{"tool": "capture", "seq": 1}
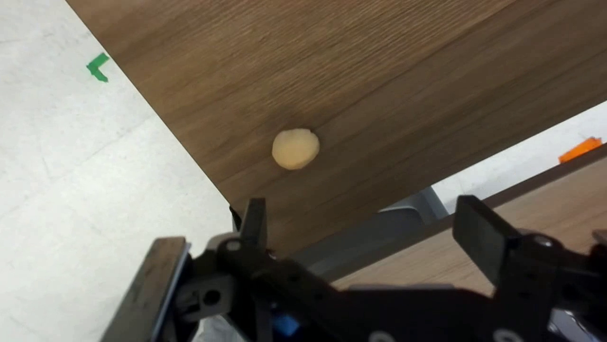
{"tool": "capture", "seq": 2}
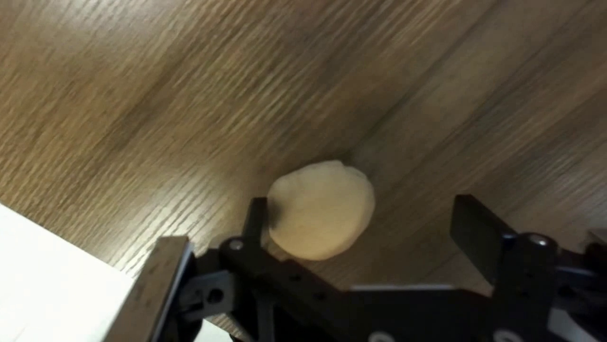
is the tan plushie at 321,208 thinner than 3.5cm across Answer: No
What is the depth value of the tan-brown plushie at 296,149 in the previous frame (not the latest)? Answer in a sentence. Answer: The range from the camera to the tan-brown plushie at 296,149 in the previous frame (not the latest) is 36.2cm.
